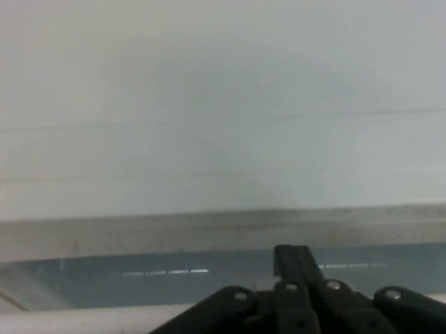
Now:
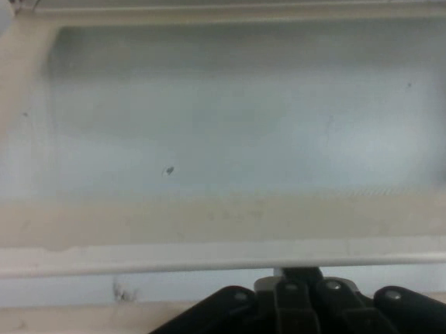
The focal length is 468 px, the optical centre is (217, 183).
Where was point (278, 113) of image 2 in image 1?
out of view
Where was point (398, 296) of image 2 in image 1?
on the gripper
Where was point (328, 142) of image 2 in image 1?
out of view
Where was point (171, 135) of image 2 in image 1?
out of view
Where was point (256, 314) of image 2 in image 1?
moved
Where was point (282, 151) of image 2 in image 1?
out of view
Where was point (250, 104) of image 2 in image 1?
out of view
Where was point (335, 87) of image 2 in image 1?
out of view
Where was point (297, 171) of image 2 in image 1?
out of view
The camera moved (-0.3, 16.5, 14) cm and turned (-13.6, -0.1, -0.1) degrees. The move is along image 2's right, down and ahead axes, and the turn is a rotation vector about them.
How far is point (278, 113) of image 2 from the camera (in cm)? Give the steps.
Same point in image 1: out of view, so can't triangulate
Depth ≈ 34.8 cm
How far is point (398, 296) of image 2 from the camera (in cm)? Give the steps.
Same point in image 1: it moves with the camera, so can't triangulate
Depth ≈ 13.0 cm
